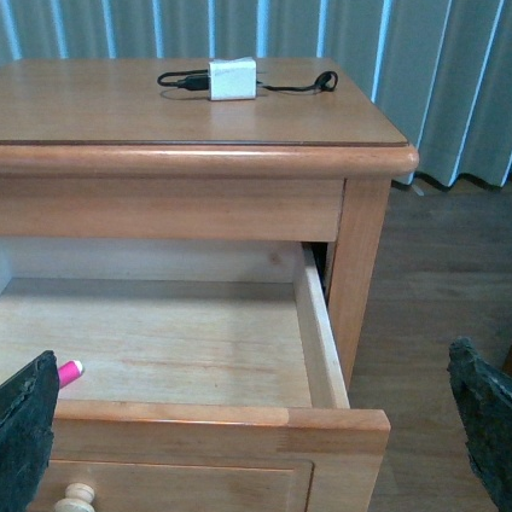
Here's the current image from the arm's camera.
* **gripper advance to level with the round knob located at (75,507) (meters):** 0.09
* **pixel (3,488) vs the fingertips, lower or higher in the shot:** lower
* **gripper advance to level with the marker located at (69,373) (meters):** 0.24
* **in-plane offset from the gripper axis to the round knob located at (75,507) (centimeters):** left 9, down 20
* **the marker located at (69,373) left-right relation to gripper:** left
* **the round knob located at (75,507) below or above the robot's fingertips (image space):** below
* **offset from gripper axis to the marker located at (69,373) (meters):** left 0.13, down 0.23
